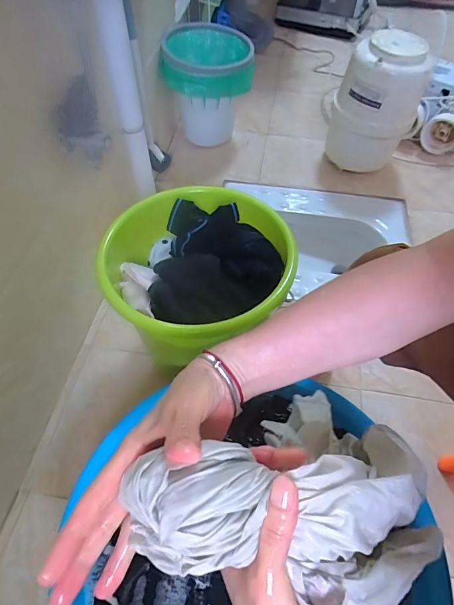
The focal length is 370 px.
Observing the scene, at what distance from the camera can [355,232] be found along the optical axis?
1.088m

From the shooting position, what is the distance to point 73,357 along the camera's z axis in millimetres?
788

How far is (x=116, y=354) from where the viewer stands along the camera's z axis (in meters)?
0.839

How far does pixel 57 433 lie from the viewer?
2.428 ft

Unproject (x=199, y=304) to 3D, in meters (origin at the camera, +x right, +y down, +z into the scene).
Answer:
(-0.043, 0.004, 0.572)

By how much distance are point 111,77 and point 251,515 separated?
0.794 metres

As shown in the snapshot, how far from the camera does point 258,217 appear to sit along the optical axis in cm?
65.8

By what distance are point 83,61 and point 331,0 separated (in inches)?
65.99

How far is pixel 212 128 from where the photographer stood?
1.180 metres

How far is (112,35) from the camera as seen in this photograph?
0.669 m

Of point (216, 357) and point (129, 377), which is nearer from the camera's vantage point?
point (216, 357)

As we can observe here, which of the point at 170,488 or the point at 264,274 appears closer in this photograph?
the point at 170,488

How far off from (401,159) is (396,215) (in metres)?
0.286

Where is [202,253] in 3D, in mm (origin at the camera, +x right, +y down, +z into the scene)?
(-42, -84, 629)

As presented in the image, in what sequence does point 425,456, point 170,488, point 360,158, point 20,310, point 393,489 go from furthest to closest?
point 360,158, point 425,456, point 20,310, point 393,489, point 170,488

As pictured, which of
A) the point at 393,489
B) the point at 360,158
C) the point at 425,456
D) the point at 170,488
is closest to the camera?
the point at 170,488

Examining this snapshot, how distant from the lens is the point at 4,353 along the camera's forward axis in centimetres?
58.2

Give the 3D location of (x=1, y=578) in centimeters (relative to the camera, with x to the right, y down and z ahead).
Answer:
(-35.9, 44.1, 58.9)

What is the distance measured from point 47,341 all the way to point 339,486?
0.605m

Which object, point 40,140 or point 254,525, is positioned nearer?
point 254,525

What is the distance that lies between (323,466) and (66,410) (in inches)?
26.24

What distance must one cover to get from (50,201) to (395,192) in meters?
0.974

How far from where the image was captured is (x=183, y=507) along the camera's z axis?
0.672ft
